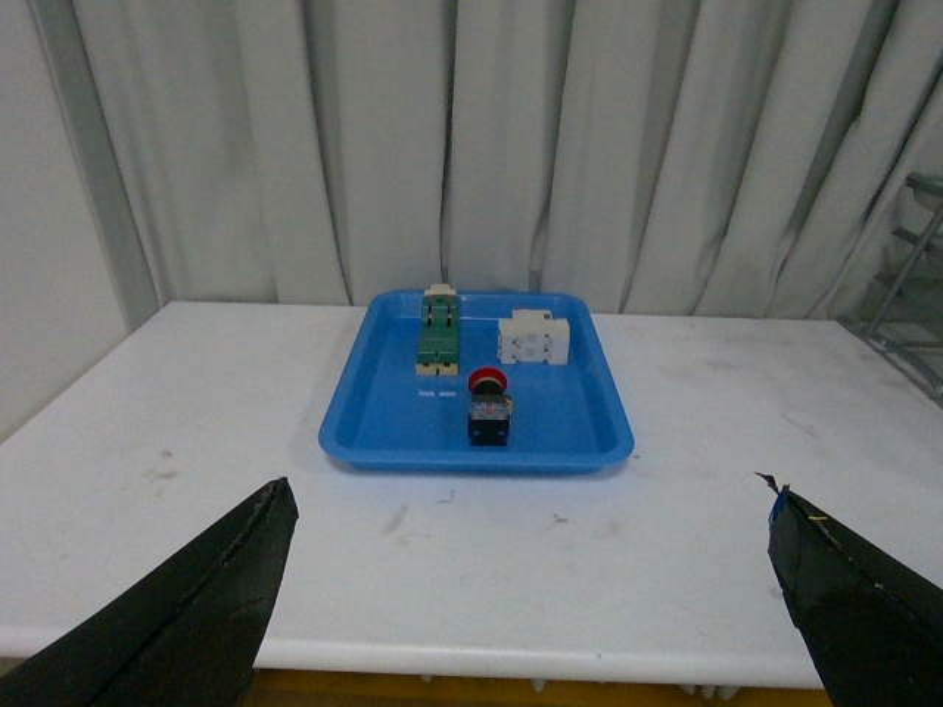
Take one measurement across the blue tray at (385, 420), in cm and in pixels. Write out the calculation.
Actual size ≈ 25.8 cm
Opposite edges: (343, 376), (615, 385)
Apparent size = √((615 − 343)² + (385 − 376)²) = 272 px
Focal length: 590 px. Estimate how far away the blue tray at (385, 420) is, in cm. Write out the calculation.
Depth = focal length × actual size ÷ apparent size = 590 × 25.8 ÷ 272 = 56.0 cm
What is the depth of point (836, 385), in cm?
62.8
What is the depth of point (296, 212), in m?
0.675
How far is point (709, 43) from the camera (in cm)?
56.6
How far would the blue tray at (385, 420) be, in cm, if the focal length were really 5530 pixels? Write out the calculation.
Depth = focal length × actual size ÷ apparent size = 5530 × 25.8 ÷ 272 = 524.5 cm
